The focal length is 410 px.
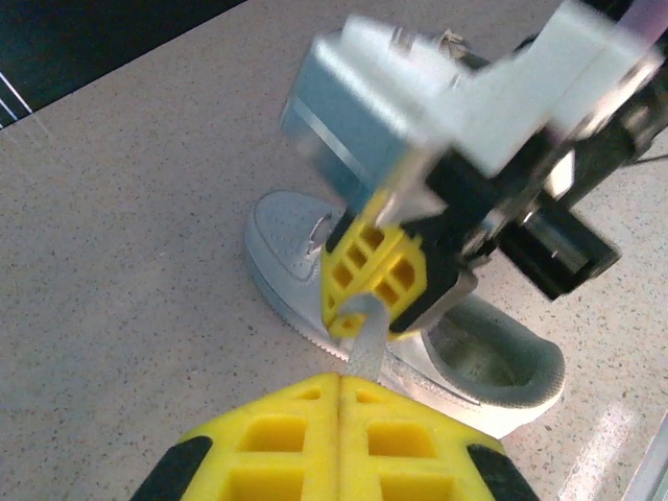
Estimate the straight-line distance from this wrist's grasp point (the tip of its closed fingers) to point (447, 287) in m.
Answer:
0.063

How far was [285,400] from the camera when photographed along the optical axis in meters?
0.077

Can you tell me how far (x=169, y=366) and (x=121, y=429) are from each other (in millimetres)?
57

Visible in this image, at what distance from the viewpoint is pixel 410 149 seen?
79 millimetres

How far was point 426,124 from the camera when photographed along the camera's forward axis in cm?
7.8

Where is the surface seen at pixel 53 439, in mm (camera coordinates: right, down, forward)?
(-219, 148, 313)

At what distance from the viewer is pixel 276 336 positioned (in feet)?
1.167

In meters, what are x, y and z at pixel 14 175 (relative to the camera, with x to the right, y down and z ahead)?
(-0.355, -0.082, 0.446)

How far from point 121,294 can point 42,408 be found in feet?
0.352

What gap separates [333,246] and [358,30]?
9.9cm

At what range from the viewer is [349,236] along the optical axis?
16.5 centimetres

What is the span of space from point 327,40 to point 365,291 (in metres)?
0.098

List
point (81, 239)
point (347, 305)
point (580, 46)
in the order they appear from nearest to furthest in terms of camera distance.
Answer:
point (580, 46), point (347, 305), point (81, 239)

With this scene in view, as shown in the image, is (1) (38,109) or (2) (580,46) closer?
(2) (580,46)

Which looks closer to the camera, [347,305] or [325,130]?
[325,130]

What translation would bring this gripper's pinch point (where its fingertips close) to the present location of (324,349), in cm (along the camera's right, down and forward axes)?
(-1.0, 5.1, 25.6)

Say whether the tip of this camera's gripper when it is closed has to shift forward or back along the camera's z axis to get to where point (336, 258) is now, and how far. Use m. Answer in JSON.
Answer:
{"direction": "forward", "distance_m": 0.078}

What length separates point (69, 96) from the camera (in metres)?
0.510

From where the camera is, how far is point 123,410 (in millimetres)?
324

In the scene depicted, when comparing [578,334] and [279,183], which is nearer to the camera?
[578,334]

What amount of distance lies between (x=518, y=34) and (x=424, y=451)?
662 millimetres

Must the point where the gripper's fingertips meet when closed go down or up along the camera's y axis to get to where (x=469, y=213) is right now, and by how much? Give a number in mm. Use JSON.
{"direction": "up", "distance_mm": 43}

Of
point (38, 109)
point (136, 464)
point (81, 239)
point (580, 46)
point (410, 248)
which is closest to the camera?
point (580, 46)

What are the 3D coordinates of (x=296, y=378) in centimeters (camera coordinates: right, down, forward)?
(-3.1, 10.7, 33.8)

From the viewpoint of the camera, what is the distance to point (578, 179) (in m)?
0.140

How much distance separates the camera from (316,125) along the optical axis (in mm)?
94
